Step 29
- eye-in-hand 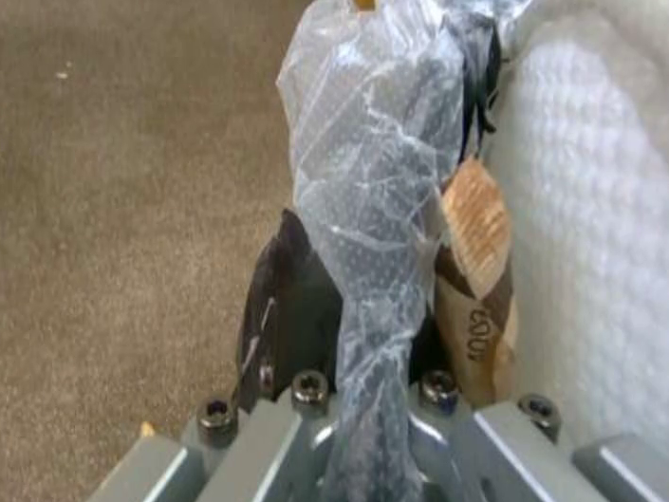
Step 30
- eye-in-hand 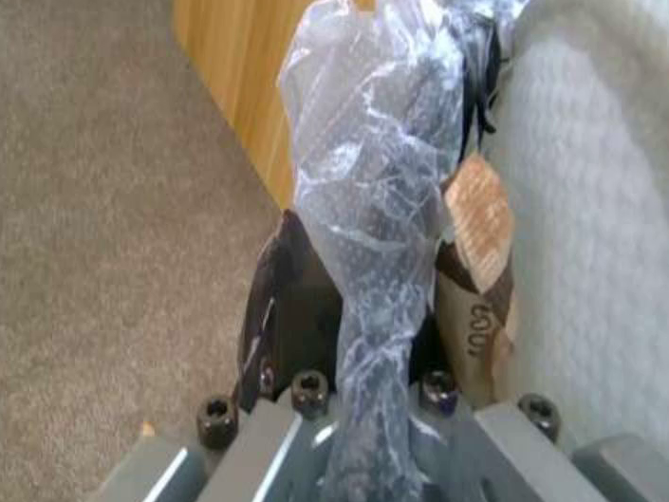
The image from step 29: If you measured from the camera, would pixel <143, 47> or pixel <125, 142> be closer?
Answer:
The closer one is pixel <125, 142>.
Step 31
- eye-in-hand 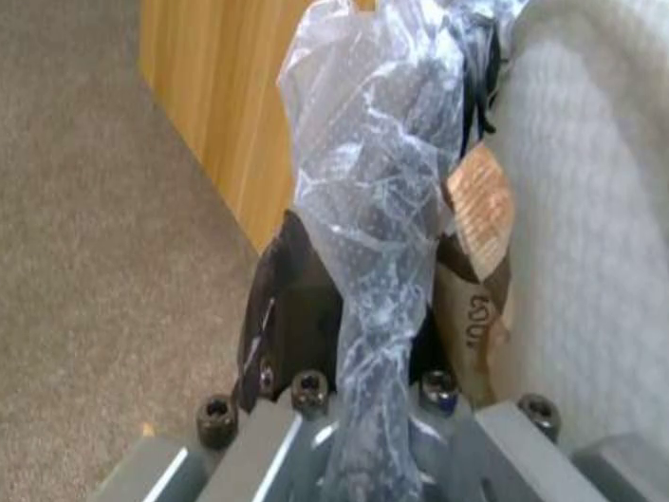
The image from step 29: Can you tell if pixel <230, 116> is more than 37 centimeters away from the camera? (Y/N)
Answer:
Y.
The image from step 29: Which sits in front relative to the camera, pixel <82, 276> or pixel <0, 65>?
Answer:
Pixel <82, 276>.
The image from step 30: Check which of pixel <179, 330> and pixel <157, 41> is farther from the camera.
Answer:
Looks like pixel <157, 41>.
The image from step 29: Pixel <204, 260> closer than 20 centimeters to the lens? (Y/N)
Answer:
N.
